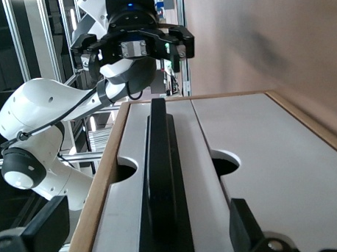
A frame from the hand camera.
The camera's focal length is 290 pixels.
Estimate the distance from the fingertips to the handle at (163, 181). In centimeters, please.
1.7 cm.
